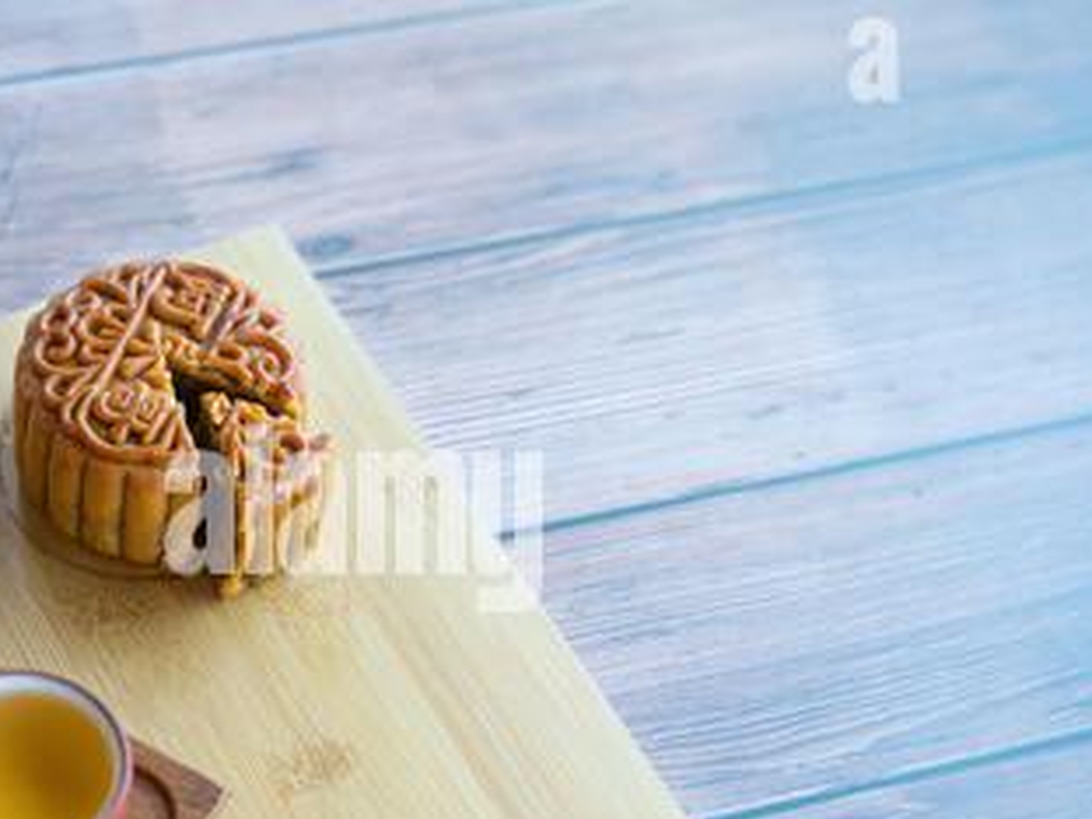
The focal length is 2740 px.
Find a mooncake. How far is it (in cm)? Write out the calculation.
Pixel: (162, 418)
Edges: (47, 306), (302, 544)
Apparent size = sqrt((302 - 47)**2 + (544 - 306)**2) = 349 px
Physical size ~ 9.1 cm
Distance = focal length * physical size / apparent size = 2740 * 9.1 / 349 = 71.4 cm
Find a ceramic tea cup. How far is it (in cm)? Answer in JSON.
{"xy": [15, 785], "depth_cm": 66.7}
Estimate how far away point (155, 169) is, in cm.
85.5
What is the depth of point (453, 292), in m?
0.830
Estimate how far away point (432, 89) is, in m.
0.886
